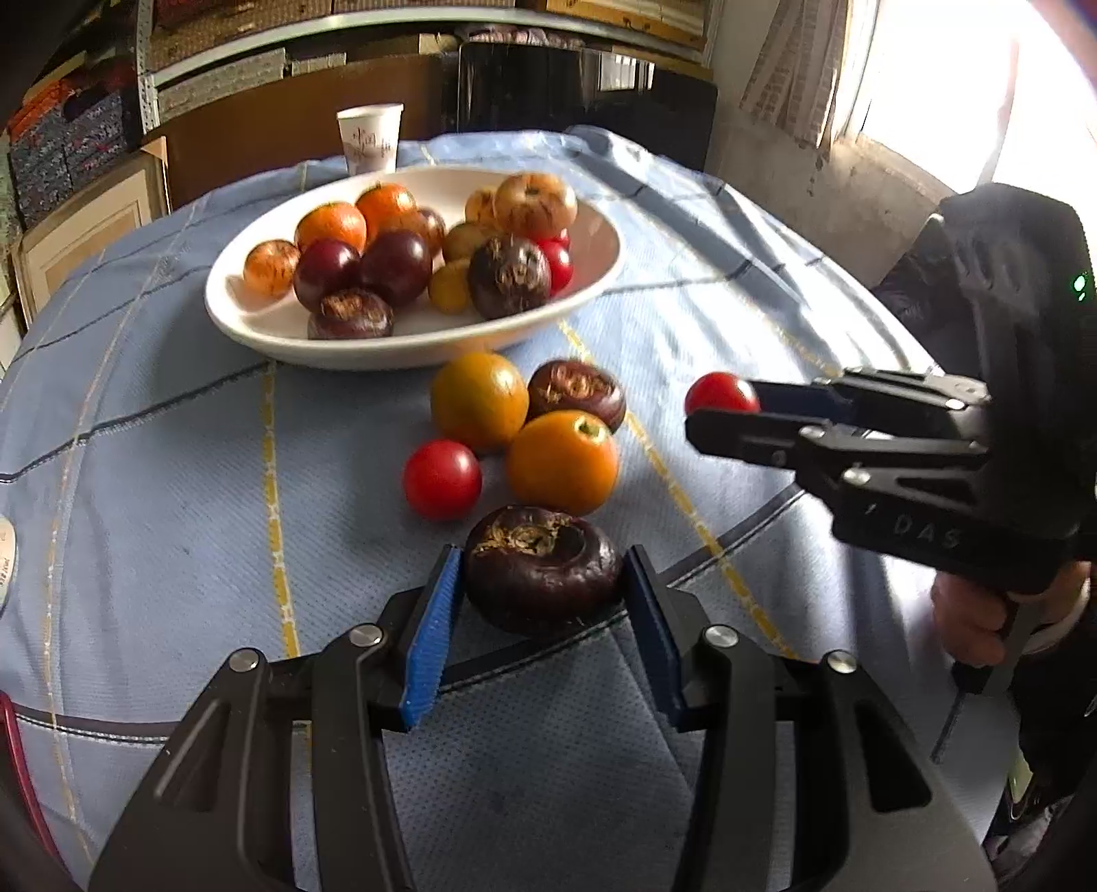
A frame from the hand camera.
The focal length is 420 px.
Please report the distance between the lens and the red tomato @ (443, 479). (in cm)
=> 13.4cm
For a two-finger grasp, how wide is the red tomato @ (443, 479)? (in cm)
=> 2.7cm
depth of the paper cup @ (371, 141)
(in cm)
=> 32.3cm
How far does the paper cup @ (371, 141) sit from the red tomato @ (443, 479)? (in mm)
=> 408mm
